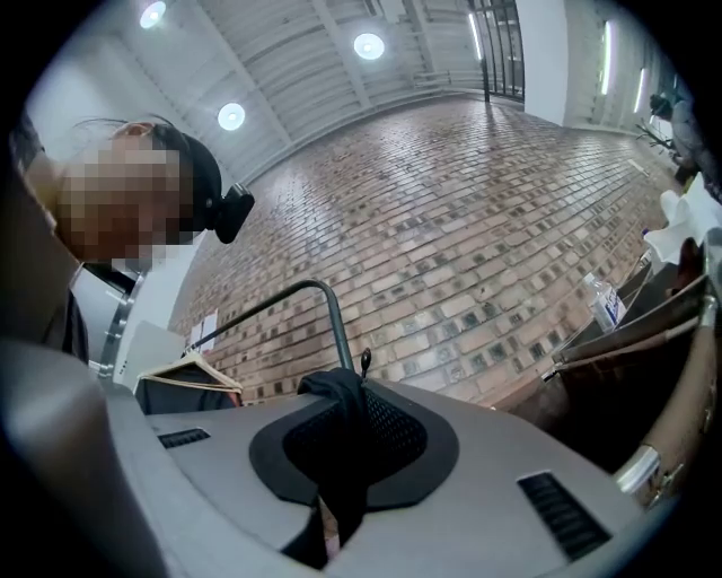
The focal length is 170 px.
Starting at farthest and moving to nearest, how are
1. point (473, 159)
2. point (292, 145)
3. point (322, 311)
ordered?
point (292, 145) > point (473, 159) > point (322, 311)

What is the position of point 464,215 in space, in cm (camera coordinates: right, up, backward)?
(49.2, 34.8, -71.3)

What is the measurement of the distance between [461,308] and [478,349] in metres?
0.144

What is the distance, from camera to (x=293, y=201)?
142.7 centimetres

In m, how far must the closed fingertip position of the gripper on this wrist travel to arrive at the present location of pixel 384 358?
0.478

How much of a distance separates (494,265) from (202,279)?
2.411 m

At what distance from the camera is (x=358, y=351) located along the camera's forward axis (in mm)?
583

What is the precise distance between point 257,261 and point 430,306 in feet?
3.857

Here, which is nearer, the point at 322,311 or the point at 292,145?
the point at 322,311

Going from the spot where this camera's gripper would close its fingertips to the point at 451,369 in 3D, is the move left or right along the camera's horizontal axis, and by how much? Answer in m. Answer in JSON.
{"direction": "right", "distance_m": 0.279}

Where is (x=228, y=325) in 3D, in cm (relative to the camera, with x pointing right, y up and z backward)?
(-54.7, -15.7, -58.9)

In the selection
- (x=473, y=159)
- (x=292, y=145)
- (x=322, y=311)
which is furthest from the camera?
(x=292, y=145)

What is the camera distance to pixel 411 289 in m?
0.630

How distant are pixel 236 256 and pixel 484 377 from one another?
1.843 metres

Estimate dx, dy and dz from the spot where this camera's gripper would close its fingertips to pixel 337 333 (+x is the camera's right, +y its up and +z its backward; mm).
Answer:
(-48, -53, -276)

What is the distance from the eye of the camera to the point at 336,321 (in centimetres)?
40.5

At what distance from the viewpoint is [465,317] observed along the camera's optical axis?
511 millimetres

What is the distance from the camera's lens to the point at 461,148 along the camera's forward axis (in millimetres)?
1047

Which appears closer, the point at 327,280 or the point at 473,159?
the point at 327,280

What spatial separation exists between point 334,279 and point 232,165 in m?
4.621

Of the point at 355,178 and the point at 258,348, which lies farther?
the point at 355,178

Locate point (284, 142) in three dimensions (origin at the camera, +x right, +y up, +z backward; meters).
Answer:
(-1.771, 3.338, -3.038)

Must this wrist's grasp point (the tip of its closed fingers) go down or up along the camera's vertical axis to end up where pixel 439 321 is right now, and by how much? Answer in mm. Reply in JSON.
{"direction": "down", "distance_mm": 60}

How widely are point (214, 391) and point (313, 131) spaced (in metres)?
4.618

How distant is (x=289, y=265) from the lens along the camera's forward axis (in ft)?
3.148

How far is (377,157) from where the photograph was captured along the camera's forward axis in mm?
1354

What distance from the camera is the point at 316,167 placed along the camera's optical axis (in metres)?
1.763
